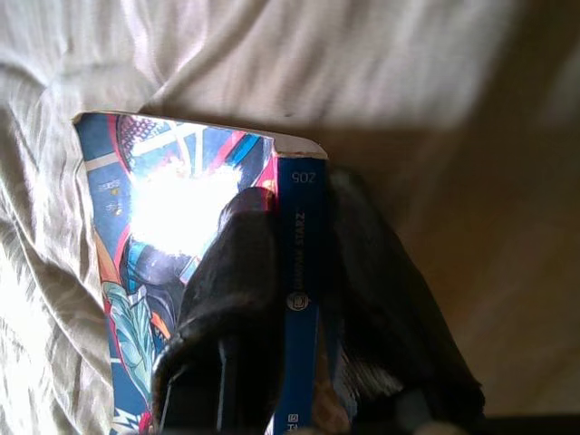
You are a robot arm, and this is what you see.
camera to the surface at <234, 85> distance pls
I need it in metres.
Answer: Approximately 0.116 m.
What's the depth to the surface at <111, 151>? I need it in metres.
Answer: 0.168 m or so.
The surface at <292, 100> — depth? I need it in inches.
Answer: Estimated at 4.0 in.
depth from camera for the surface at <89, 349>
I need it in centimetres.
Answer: It's about 23.0 cm away.
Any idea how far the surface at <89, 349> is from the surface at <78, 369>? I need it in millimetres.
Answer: Straight line: 22 mm.
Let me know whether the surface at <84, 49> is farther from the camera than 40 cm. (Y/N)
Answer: N.
